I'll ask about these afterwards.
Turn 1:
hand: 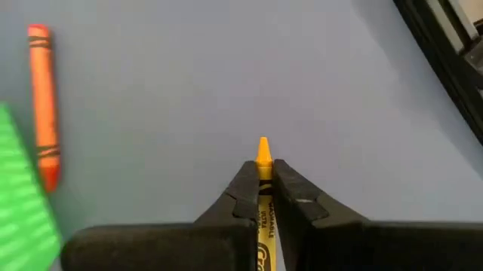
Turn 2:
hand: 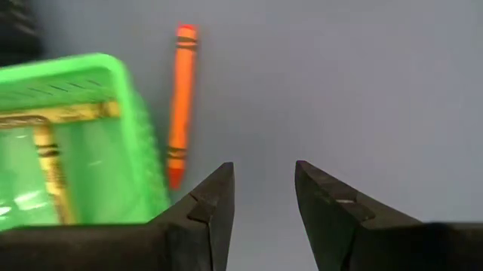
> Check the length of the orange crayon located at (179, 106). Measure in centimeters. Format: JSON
{"answer_cm": 9.5}
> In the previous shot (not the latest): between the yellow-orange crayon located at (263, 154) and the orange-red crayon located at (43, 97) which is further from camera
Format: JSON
{"answer": "orange-red crayon"}
